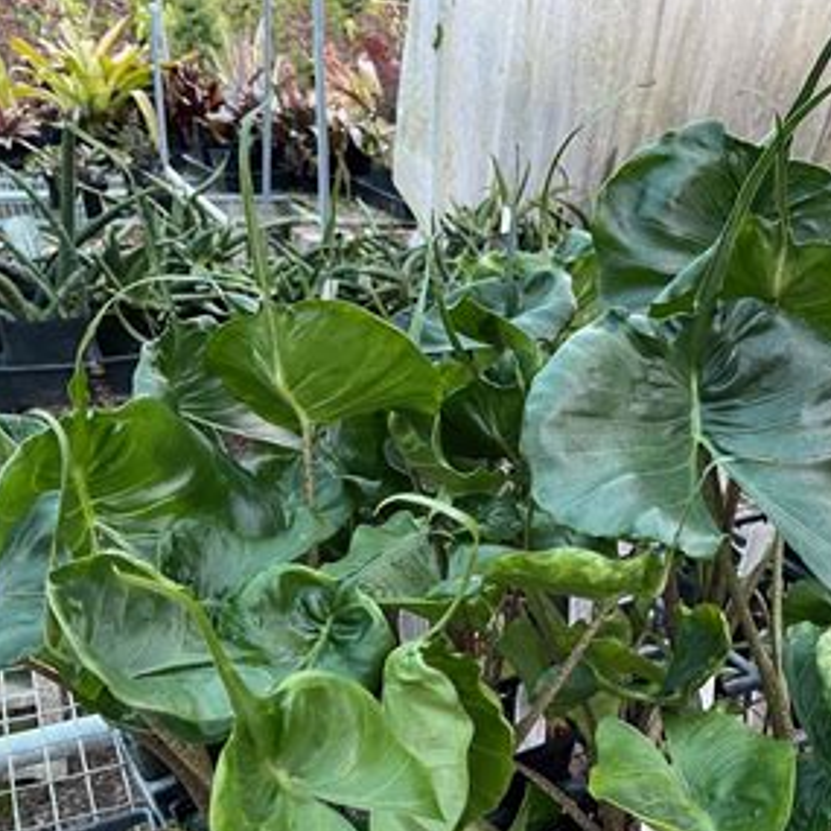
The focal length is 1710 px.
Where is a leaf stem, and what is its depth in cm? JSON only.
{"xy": [564, 675], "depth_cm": 106.1}
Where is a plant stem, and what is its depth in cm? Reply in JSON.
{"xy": [762, 660], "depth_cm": 121.2}
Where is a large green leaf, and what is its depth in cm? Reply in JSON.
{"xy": [727, 418], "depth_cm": 105.8}
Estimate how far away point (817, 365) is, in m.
1.053
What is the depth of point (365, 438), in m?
1.201
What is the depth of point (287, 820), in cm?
91.9
